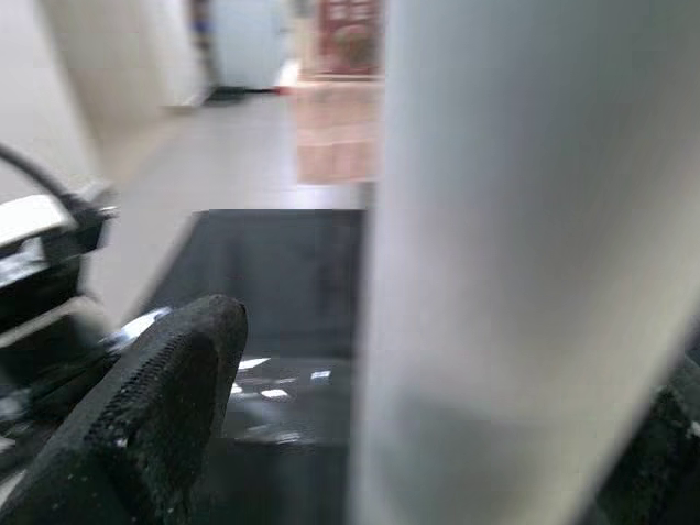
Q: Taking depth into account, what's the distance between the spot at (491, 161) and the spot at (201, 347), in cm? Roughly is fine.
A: 6
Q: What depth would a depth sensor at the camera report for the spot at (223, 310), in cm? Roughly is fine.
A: 9
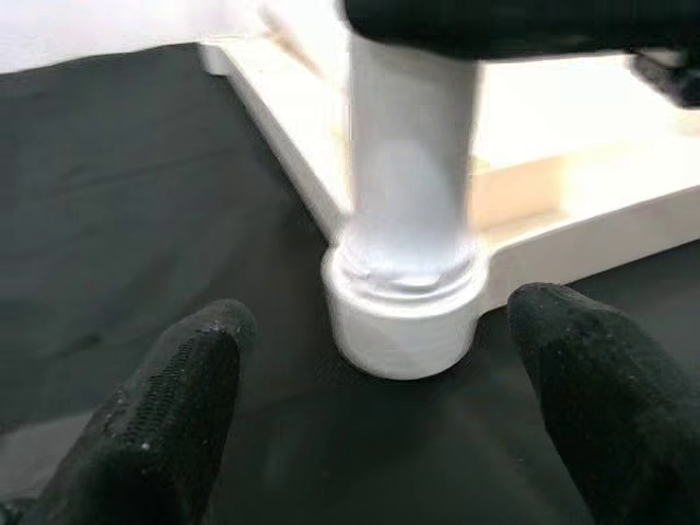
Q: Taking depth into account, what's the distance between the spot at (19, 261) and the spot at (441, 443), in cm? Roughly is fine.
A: 24
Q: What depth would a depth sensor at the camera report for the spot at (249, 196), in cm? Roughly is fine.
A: 28
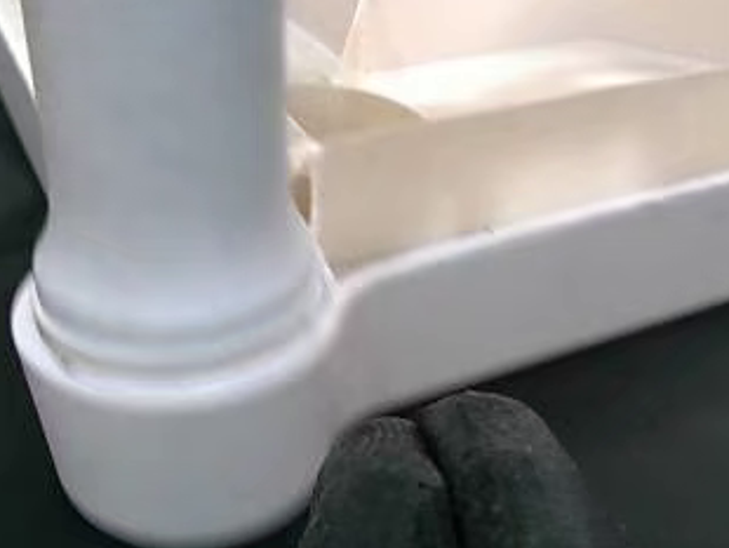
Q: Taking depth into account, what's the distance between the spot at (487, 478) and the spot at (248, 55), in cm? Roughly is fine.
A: 7
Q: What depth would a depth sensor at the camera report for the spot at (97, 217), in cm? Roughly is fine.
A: 13
